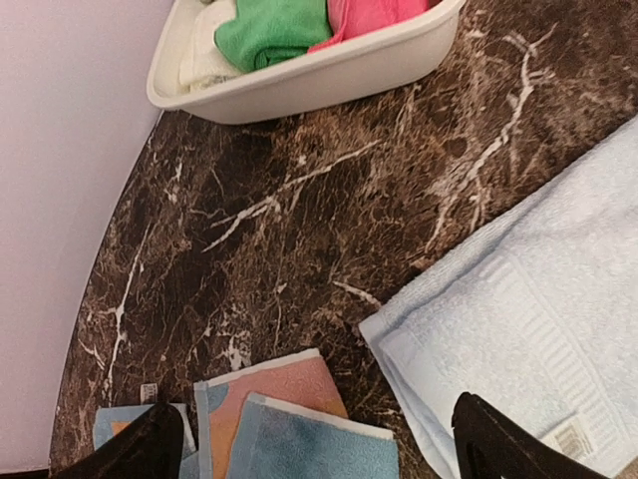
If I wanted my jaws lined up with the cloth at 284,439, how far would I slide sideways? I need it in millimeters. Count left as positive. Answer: +19
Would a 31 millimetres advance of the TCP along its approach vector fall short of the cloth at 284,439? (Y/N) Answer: Y
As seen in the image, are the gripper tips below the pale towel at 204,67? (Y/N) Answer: Y
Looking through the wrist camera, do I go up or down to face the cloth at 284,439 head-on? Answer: down
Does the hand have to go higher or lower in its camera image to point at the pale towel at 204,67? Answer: up
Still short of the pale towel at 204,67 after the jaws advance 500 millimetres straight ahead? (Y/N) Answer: N
